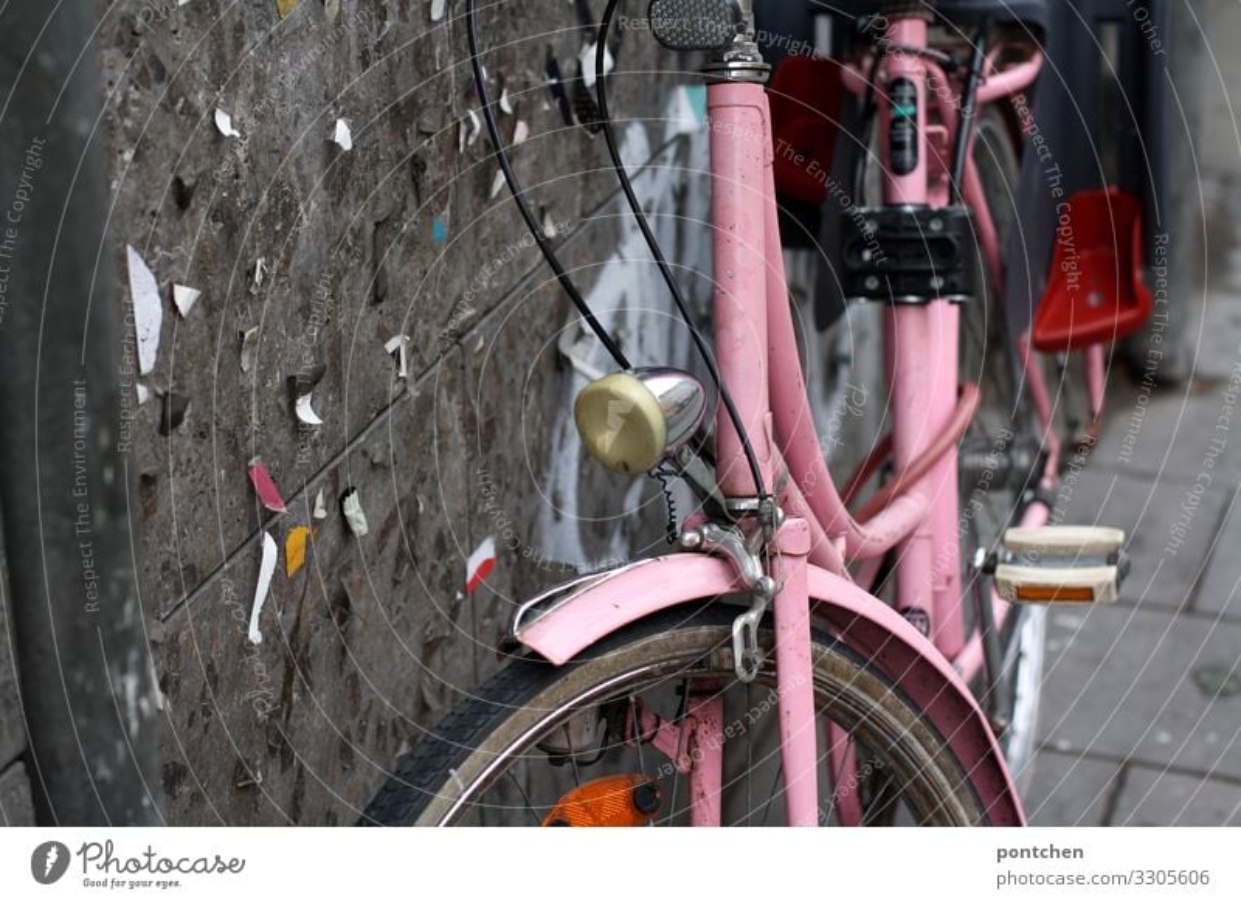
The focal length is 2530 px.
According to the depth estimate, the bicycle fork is 164 centimeters from the camera.
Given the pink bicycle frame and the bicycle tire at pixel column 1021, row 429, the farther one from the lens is the bicycle tire.
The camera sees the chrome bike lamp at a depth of 152 centimeters.
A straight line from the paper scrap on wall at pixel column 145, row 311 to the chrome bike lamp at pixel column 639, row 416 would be 30 centimeters long.
